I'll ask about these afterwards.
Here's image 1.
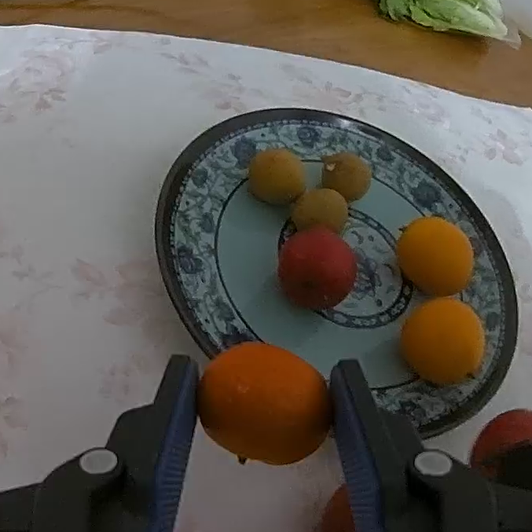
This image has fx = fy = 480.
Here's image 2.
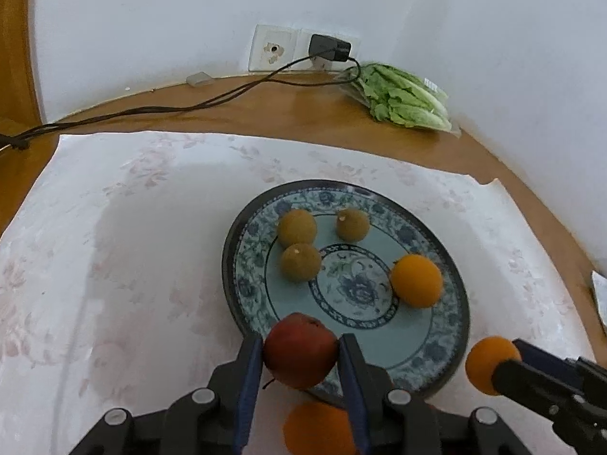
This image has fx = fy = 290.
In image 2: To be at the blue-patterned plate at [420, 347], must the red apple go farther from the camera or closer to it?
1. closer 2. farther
2
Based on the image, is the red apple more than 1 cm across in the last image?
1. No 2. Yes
2
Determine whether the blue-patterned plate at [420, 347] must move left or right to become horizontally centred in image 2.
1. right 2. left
2
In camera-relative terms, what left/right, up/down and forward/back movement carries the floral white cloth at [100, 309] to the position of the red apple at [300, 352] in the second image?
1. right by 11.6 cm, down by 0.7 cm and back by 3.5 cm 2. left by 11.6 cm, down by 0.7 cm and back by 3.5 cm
1
